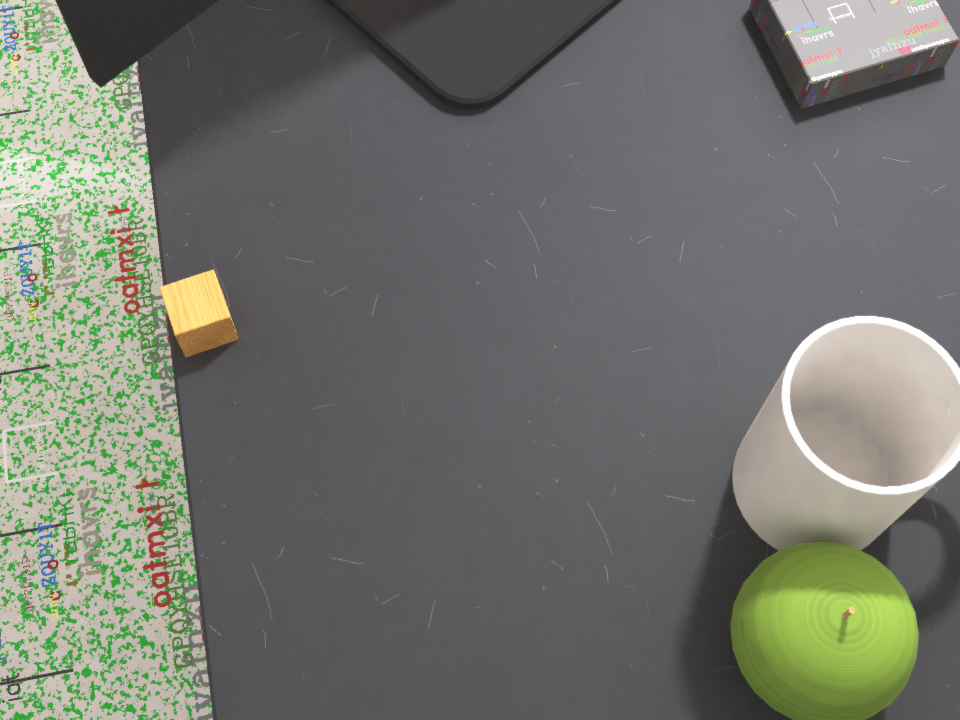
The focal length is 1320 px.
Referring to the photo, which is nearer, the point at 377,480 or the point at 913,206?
the point at 377,480

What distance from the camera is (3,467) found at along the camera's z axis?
4.562 ft

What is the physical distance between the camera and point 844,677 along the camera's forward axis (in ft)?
1.789

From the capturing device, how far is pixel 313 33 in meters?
0.748

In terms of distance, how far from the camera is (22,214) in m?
1.507

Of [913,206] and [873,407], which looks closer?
[873,407]

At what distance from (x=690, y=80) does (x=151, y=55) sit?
0.302 metres

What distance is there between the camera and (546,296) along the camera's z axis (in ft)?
2.250

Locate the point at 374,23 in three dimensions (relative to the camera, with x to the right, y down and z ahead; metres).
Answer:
(-0.059, -0.188, 0.739)

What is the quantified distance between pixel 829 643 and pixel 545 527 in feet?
0.492

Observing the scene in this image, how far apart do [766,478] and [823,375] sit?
62 mm

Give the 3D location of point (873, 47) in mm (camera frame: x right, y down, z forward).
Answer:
(214, -170, 718)

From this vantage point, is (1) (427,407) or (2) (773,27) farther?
(2) (773,27)

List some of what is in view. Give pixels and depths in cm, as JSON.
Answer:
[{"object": "block", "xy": [198, 313], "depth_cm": 64.9}]

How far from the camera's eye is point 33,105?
61.58 inches

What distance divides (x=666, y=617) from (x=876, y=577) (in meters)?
0.105

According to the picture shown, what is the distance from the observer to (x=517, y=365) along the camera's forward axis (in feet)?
2.200

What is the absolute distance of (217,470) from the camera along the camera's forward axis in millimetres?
647
